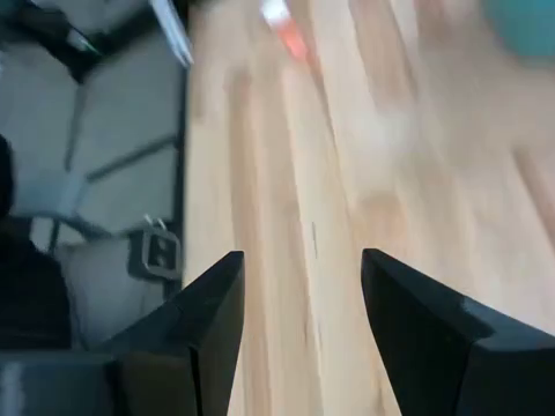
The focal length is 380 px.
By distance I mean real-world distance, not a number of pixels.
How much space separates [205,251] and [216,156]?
0.377ft

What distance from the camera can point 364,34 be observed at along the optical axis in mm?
395

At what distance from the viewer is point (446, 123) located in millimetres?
311

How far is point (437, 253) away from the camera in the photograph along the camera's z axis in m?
0.28

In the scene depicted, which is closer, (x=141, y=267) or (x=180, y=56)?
(x=141, y=267)

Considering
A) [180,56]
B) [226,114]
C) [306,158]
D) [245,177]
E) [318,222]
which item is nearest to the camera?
[318,222]

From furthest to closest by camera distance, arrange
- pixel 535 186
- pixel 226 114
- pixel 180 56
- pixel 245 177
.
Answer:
1. pixel 180 56
2. pixel 226 114
3. pixel 245 177
4. pixel 535 186

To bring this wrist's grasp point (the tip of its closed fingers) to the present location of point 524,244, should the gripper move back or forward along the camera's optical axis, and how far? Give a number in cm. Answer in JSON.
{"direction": "forward", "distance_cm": 14.1}

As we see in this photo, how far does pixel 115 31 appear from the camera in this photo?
656 mm

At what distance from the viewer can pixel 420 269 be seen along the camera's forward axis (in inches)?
10.92

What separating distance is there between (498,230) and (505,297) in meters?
0.05

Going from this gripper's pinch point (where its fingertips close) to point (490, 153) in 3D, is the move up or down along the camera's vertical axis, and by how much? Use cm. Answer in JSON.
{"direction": "up", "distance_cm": 5.9}

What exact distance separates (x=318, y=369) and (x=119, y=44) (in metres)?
0.64

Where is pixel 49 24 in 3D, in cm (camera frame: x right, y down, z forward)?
(-37.2, -29.8, 60.0)

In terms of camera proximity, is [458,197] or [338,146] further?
[338,146]

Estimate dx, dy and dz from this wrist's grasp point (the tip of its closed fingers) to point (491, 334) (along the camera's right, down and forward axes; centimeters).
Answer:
(2.6, 0.4, -4.7)

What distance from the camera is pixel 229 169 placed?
0.42m

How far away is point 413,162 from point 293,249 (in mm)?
127

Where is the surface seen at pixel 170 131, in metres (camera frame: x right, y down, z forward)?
(-0.145, -0.104, 0.507)

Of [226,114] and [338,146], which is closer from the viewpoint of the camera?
[338,146]

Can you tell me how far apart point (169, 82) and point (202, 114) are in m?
0.12

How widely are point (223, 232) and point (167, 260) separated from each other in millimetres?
63

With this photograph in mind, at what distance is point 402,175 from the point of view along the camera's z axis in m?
0.31

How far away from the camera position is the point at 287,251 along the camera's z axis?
341mm

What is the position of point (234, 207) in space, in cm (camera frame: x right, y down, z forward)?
(-4.5, -0.1, 39.3)

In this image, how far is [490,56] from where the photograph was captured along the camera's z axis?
314 millimetres

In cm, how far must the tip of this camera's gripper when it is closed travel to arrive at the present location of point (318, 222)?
22.8
